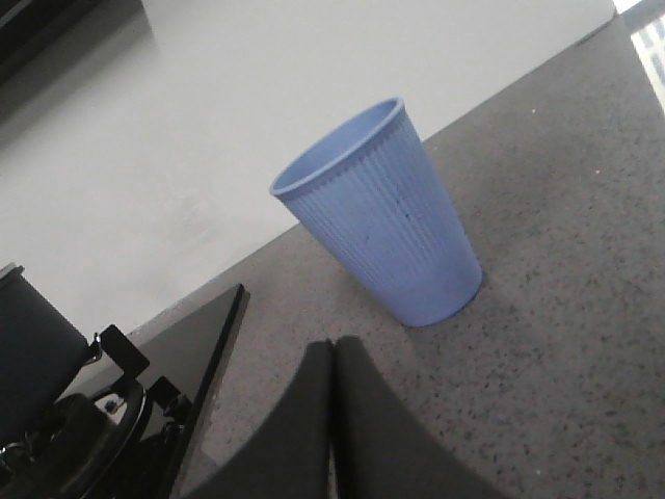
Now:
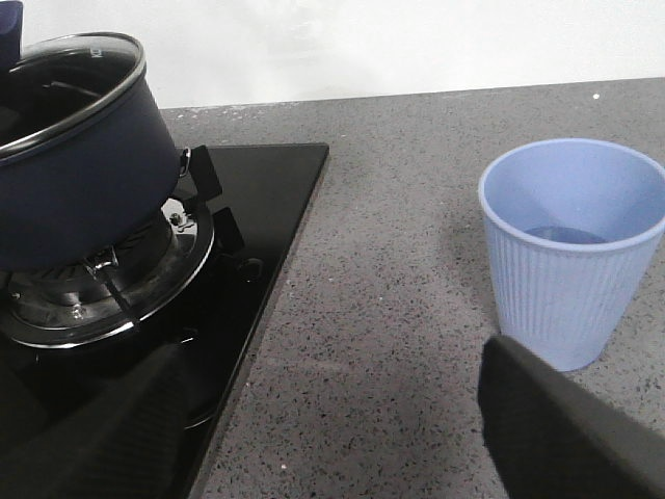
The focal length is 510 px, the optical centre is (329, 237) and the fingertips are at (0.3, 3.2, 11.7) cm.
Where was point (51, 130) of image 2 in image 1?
out of view
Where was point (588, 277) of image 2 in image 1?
[365, 190]
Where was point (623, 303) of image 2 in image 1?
[434, 207]
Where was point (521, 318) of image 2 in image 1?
[370, 274]
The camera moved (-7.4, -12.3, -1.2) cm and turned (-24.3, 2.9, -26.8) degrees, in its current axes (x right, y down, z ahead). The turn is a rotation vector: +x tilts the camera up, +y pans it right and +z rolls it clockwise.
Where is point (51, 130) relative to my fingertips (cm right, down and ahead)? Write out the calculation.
Same point in image 1: out of view, so can't triangulate
Depth by eye ~ 27.8 cm
Right of the camera ~ -15.0 cm
Down from the camera ~ -5.8 cm
From the fingertips = (right, down, depth) - fingertips = (-15.0, -5.8, 27.8) - (0.3, 3.2, 11.7) = (-15.3, -9.0, 16.1) cm
Would the fingertips close on that exact spot? no
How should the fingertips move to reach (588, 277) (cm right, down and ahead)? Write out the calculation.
Same point in image 1: (365, 190)
Lens distortion: small
Corrected for the turn = (365, 190) rotated by (24.3, -2.9, 26.8) degrees = (417, -23)
Disparity in y = -23 - 277 = -300 px
Pixels from centre = -23 - 237 = -260 px
Depth = (focal length * move down - pixels from centre * move ahead) / disparity = (510 * (-12.3) - (-260) * (-1.2)) / (-300) = (-6273 - 312) / (-300) = -6585 / (-300) = 21.9 cm
Right of the camera = (x - centre x) * depth / focal length = (588 - 329) * 21.9 / 510 = 11.1 cm
Down from the camera = (y - centre y) * depth / focal length = (277 - 237) * 21.9 / 510 = 1.7 cm
From the fingertips = (right, down, depth) - fingertips = (11.1, 1.7, 21.9) - (0.3, 3.2, 11.7) = (10.8, -1.5, 10.2) cm
Would the fingertips close on that exact spot? no
